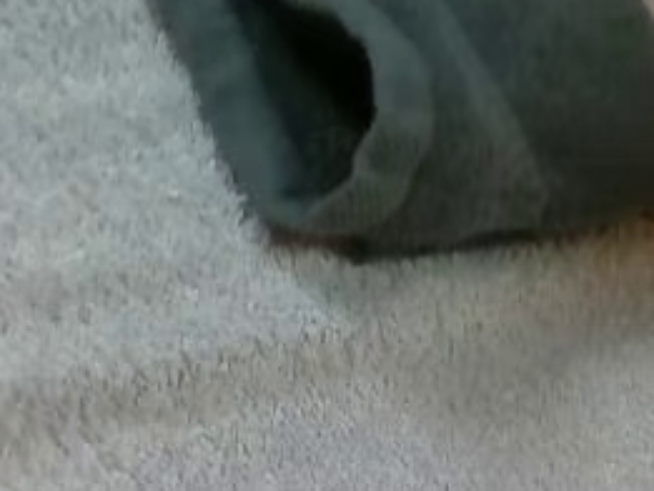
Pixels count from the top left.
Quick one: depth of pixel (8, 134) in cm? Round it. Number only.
36
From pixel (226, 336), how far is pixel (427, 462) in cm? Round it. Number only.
6
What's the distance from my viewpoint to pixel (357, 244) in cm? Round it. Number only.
40
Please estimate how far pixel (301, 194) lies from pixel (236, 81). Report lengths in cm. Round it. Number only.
3
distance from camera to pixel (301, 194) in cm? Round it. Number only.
38
